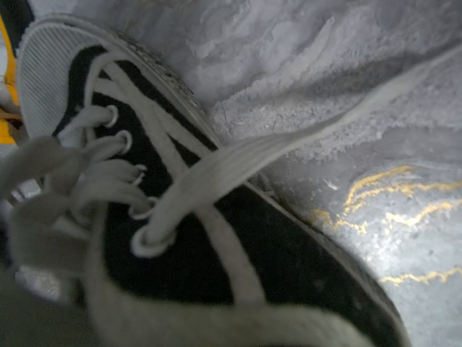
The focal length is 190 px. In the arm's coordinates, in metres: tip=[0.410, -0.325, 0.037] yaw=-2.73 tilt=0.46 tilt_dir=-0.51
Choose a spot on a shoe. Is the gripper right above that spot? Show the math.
Shoe: pixel (201, 266)
Spot straight below the gripper: (245, 252)
Error right in the picture ~ -0.001 m
Error up in the picture ~ 0.025 m (measured parallel to the ground, though from here the point appears below the landing spot)
Picture right, in the arm's axes = (cos(yaw), sin(yaw)) = (cos(-2.73), sin(-2.73)) = (-0.916, -0.400)
Picture up, in the arm's axes = (-sin(yaw), cos(yaw)) = (0.400, -0.916)
Move = error right * picture right + error up * picture up = -0.001 * (-0.916, -0.400) + 0.025 * (0.400, -0.916) = (0.011, -0.023) m
Target = tip + move = (0.410, -0.325) + (0.011, -0.023) = (0.421, -0.348) m
Distance to move = sqrt(0.011**2 + (-0.023)**2) = 0.025 m
Lined up (within 0.02 m)? 0.025 >= 0.02, so no
